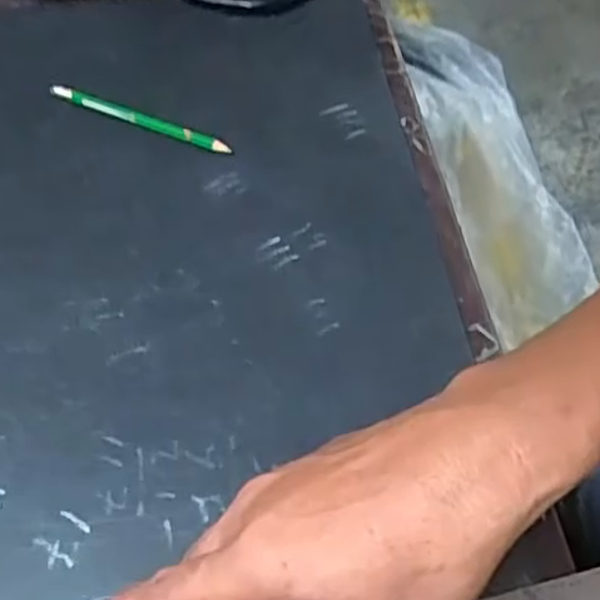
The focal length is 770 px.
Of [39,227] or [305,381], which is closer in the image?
[305,381]

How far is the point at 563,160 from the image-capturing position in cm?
167.9

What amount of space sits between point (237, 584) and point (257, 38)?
429mm

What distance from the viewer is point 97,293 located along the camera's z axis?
42.7 centimetres

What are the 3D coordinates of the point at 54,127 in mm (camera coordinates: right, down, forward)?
(-164, -116, 513)

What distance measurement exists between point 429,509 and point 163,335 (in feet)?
0.665

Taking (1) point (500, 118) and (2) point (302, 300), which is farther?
(1) point (500, 118)

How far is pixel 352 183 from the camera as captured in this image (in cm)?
48.2

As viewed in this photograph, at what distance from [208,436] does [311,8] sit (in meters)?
0.361

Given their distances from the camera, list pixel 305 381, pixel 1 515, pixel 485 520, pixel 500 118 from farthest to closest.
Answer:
pixel 500 118
pixel 305 381
pixel 1 515
pixel 485 520

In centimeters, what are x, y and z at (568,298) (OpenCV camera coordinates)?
(44.1, -0.2, 129.1)

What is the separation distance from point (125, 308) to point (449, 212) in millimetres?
200

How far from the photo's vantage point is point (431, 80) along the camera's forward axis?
55.50 inches

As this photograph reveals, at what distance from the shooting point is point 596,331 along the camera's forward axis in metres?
0.283

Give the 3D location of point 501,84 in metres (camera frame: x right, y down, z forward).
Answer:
(0.374, -0.400, 1.462)

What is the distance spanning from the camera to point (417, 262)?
17.45 inches

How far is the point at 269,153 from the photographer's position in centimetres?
49.8

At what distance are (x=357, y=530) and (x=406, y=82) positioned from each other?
37.8cm

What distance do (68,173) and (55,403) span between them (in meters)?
0.167

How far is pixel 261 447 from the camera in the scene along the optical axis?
367 millimetres

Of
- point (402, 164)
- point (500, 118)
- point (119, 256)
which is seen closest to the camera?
point (119, 256)

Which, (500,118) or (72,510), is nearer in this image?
(72,510)

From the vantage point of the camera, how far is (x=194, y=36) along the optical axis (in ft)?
1.895
